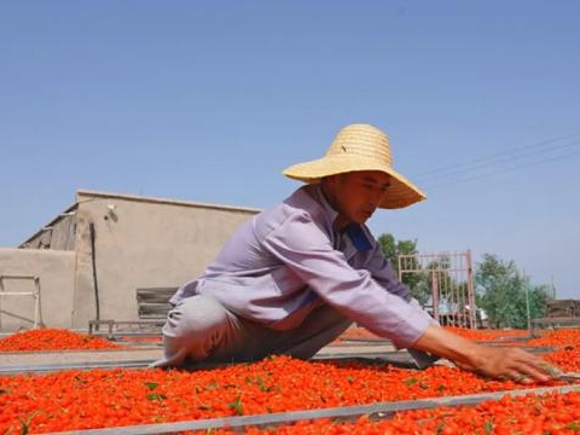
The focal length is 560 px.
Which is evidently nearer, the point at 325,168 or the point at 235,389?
the point at 235,389

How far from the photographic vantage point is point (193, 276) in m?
14.0

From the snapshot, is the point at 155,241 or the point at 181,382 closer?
the point at 181,382

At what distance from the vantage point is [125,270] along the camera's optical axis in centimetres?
1313

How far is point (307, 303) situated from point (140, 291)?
32.6ft

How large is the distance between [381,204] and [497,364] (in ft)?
3.78

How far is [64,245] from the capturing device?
13.9 meters

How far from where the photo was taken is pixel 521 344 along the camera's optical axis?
6.19m

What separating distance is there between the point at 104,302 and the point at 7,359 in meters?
8.67

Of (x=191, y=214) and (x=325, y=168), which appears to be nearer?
(x=325, y=168)

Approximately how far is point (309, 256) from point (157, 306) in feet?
30.0

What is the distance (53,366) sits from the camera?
289 centimetres

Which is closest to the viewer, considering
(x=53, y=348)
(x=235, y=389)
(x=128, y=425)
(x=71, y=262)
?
(x=128, y=425)

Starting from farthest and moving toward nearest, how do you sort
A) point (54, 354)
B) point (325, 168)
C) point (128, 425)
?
point (54, 354) > point (325, 168) > point (128, 425)

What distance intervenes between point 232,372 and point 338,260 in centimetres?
62

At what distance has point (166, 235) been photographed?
1381cm

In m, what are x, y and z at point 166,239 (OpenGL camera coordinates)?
(-3.04, -0.55, -13.79)

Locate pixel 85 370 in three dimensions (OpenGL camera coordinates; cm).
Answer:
(-101, -75, -275)

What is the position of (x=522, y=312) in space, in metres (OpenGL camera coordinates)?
(7.40, -3.02, -18.04)

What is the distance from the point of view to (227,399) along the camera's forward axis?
176 centimetres

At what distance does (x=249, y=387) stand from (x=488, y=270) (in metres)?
21.3

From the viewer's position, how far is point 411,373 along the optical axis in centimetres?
236

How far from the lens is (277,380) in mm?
2107
